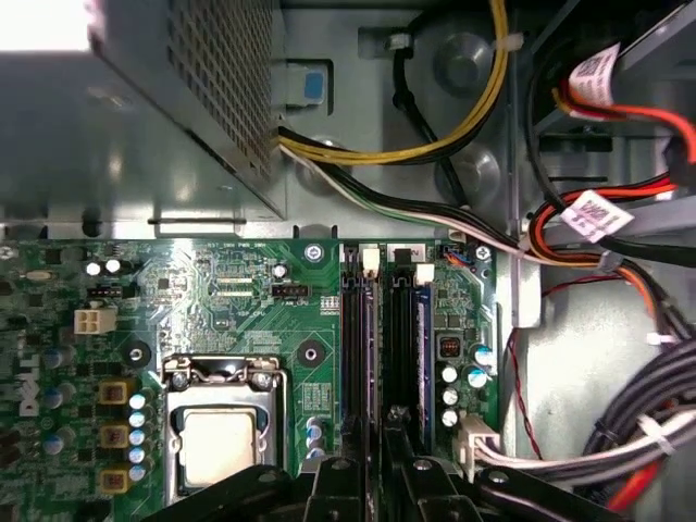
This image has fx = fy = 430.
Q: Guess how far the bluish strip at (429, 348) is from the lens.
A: 7 inches
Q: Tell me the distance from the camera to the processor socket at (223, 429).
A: 7 inches
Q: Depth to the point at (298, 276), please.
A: 7 inches
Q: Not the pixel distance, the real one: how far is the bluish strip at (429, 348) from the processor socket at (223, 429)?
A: 4 inches
